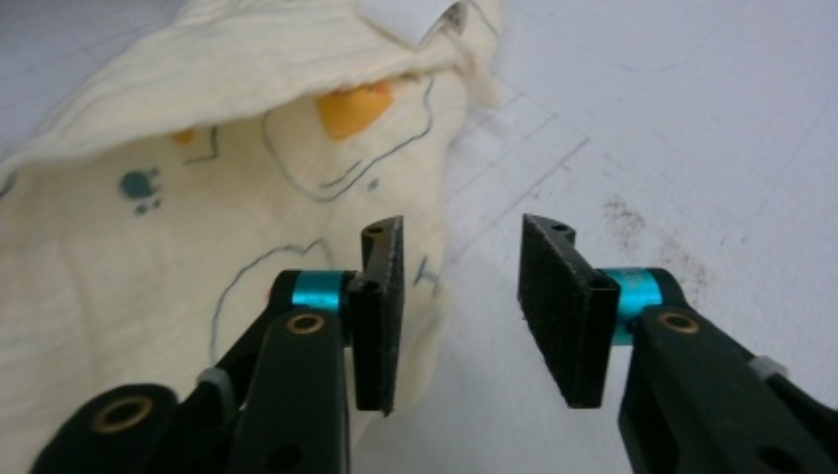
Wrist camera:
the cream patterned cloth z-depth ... 147 millimetres
